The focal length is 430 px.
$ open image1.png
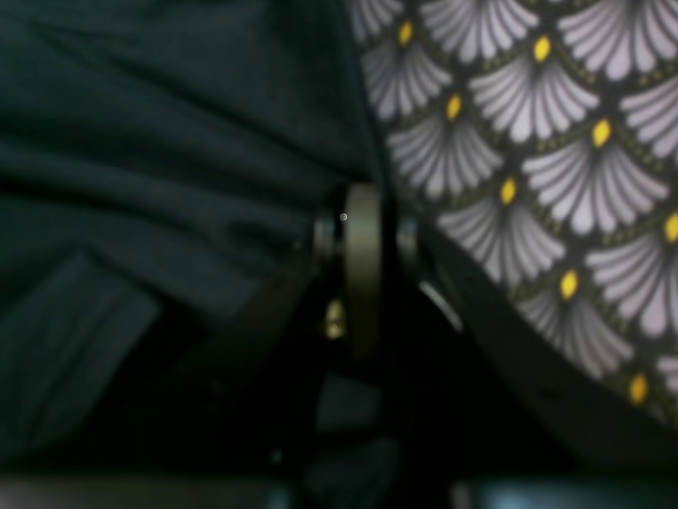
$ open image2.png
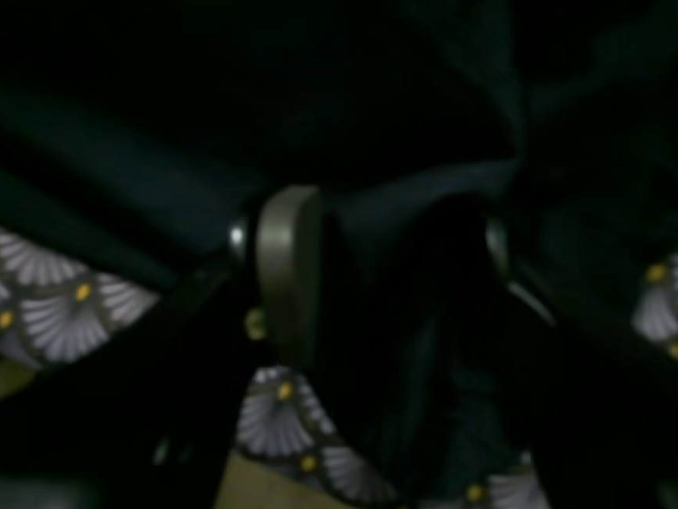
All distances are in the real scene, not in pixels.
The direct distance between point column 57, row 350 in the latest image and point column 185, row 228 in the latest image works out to 6.6 cm.
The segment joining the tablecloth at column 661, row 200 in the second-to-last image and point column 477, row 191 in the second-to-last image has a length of 4.3 cm.
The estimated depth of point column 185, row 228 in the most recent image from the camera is 13.1 cm.
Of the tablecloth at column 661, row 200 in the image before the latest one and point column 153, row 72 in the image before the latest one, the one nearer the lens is the tablecloth at column 661, row 200 in the image before the latest one.
